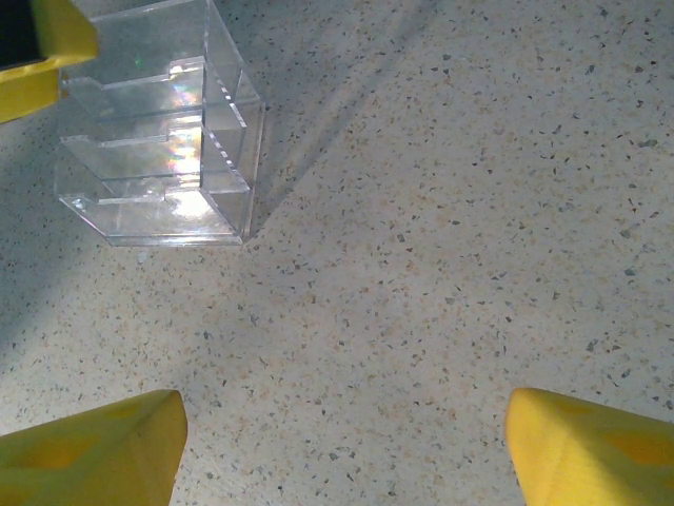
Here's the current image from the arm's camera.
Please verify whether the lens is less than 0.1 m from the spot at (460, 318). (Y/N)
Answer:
N
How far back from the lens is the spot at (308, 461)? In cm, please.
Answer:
It's roughly 20.4 cm from the lens.
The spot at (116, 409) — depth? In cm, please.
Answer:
The camera is 8.0 cm from the spot at (116, 409).
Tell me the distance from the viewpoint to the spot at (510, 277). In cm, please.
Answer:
Roughly 19.3 cm.
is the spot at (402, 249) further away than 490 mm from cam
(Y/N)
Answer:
N
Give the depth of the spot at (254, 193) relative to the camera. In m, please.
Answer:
0.247 m, roughly.
